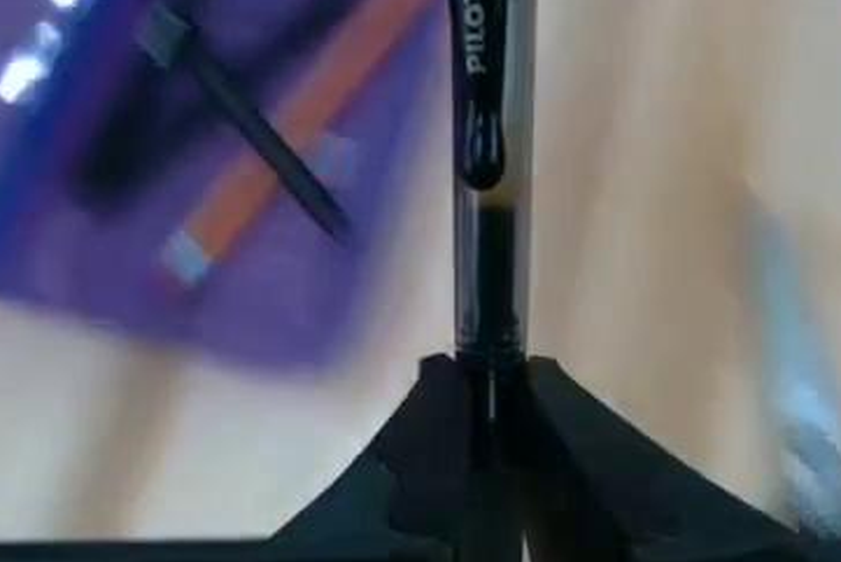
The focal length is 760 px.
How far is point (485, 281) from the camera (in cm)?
9.3
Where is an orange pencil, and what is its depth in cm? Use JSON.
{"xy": [376, 26], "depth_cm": 29.6}
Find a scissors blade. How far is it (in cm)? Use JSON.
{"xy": [828, 500], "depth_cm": 21.3}
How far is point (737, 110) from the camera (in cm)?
26.1
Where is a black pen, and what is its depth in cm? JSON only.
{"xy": [481, 5], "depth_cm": 8.2}
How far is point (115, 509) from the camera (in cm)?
25.1
